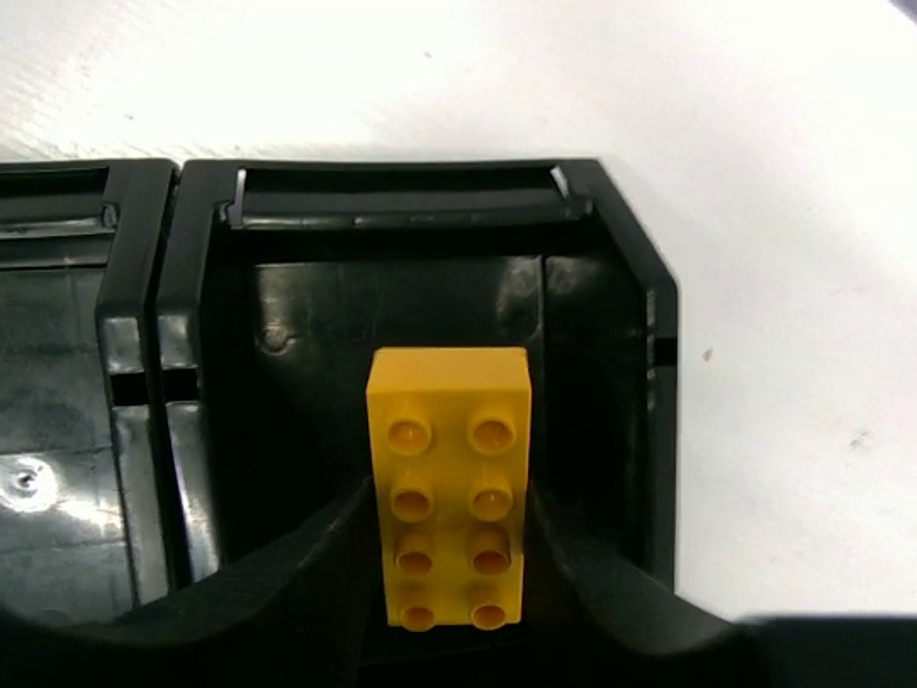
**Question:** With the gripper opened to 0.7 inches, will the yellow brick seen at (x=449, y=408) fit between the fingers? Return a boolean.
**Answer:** false

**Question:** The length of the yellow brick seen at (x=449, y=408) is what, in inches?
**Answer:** 2.4

